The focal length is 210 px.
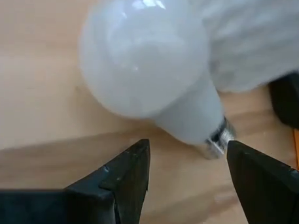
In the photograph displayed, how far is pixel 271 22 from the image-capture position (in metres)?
0.090

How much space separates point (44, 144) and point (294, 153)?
180mm

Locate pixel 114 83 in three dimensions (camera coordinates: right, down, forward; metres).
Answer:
(-0.013, -0.011, 0.084)

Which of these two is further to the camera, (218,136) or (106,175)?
(218,136)

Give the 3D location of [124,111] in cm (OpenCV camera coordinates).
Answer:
(-1.0, 0.0, 8.9)

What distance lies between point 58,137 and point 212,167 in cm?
9.0

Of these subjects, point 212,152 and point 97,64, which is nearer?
point 97,64

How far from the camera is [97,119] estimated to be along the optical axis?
0.360ft

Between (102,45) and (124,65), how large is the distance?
0.011 metres

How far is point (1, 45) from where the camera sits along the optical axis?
101 mm

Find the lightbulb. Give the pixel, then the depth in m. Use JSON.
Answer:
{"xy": [147, 64], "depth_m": 0.081}

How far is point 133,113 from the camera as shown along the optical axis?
0.089 metres

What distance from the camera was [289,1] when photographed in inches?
3.18

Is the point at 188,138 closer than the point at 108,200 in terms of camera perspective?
No

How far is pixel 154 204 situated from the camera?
11.0cm

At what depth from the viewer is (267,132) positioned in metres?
0.160

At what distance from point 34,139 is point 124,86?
4.8cm

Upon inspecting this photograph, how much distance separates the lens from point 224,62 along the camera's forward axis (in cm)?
12.2
